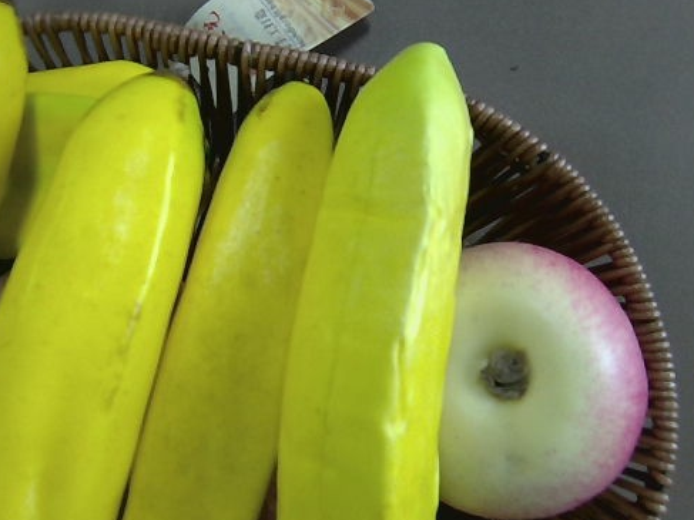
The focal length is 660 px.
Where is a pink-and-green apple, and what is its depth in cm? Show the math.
Position in the image: (547, 375)
Edge pixels: (532, 518), (562, 256)
Size in pixels = √((562 - 532)² + (518 - 256)²) = 264 px
Real size ≈ 7.2 cm
Depth = focal length × real size / size in pixels = 660 × 7.2 / 264 = 18.0 cm
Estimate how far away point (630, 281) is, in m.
0.209
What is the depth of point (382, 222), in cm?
15.5
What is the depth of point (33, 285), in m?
0.154
